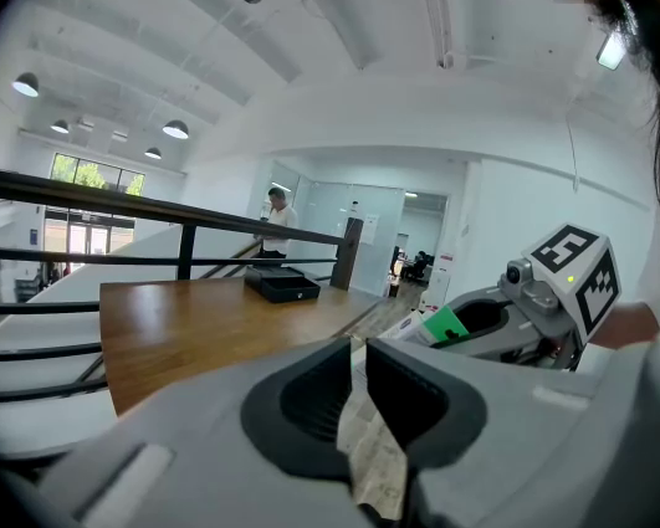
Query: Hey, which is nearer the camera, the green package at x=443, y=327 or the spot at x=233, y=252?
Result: The green package at x=443, y=327
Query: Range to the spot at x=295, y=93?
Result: 2.46m
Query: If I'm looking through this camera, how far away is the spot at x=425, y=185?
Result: 3.07m
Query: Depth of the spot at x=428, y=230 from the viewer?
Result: 4.20m
